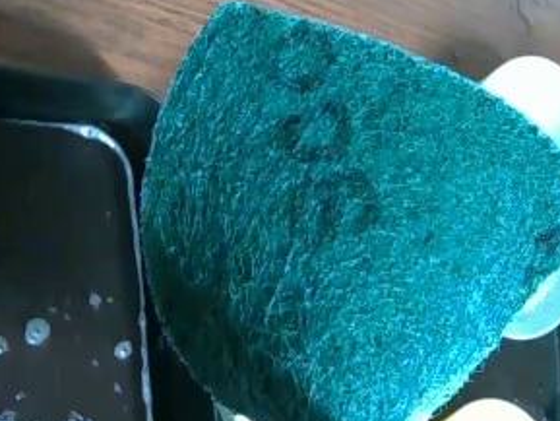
Find the distance between the spot at pixel (283, 86) and the camera. In metres, please. A rough figure will do. Answer in a sentence. I'd say 0.09 m.
What's farther from the viewpoint: the spot at pixel (92, 12) or the spot at pixel (225, 245)? Tell me briefly. Farther: the spot at pixel (92, 12)
So which is further, the spot at pixel (188, 319) or the spot at pixel (78, 117)? Answer in a sentence. It would be the spot at pixel (78, 117).
What distance is the spot at pixel (30, 410) from the camera at in metres? A rough figure will do. Answer in a sentence. Its depth is about 0.21 m.
Tell me how far into the scene the spot at pixel (539, 80) sits, measured from the camera. In metres, please. A rough figure will do. Tell me briefly. Depth: 0.42 m.
